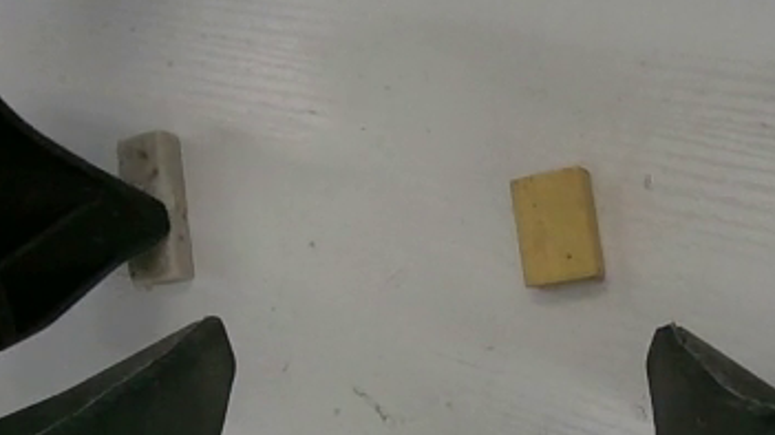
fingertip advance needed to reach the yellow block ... 8.2 cm
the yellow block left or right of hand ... right
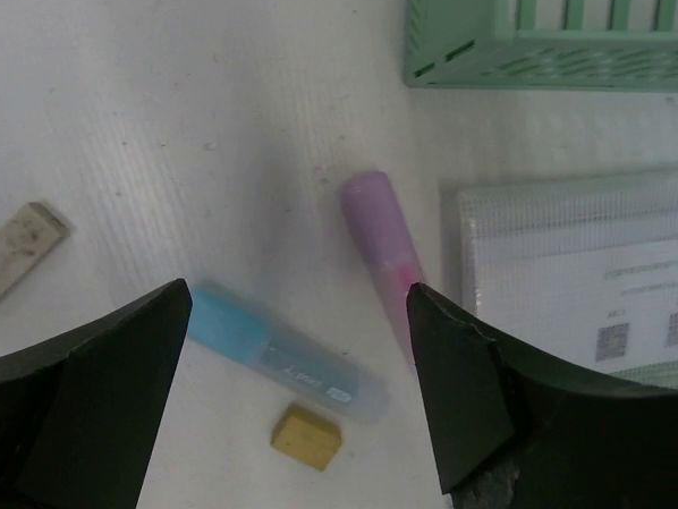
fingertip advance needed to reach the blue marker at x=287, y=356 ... 1.3 cm
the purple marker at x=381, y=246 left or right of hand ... right
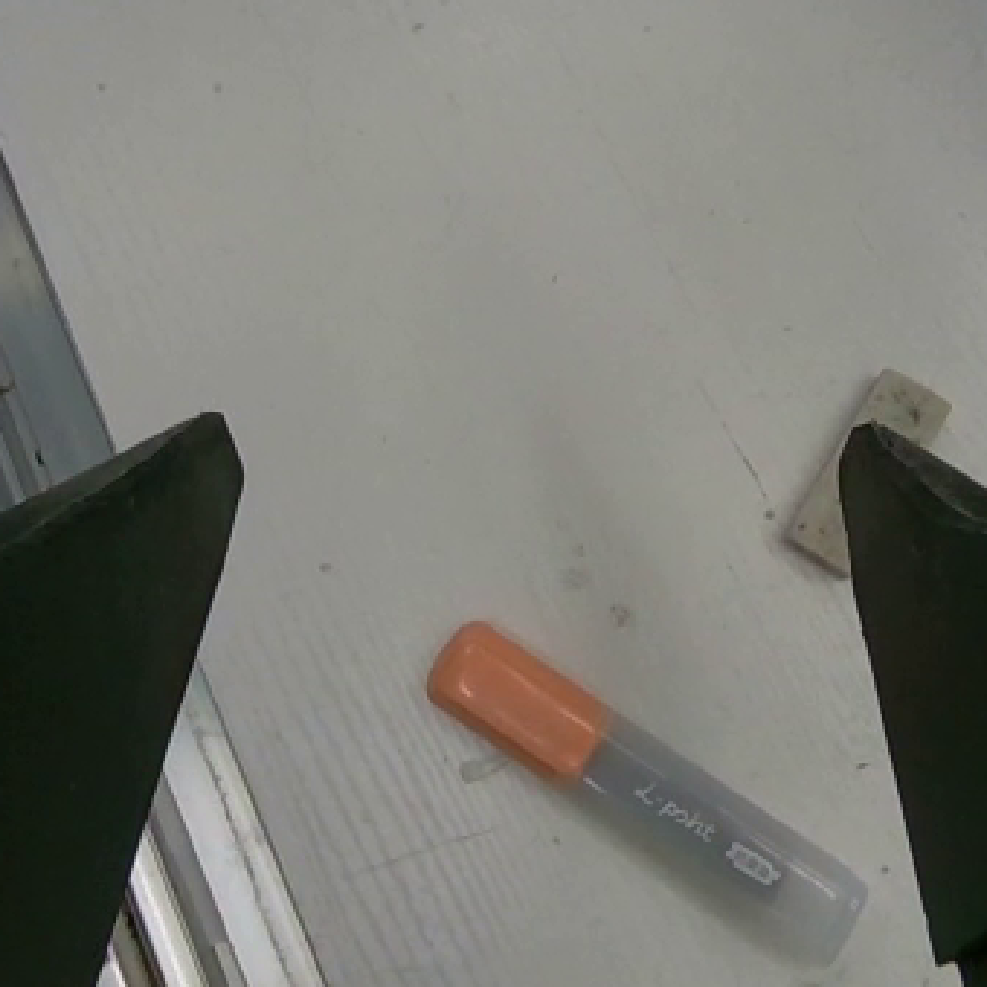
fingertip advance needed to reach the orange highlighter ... 0.5 cm
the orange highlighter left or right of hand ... right
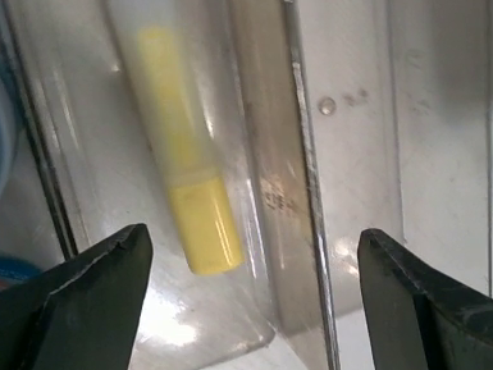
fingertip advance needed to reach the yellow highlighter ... 5.2 cm
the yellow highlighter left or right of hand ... left
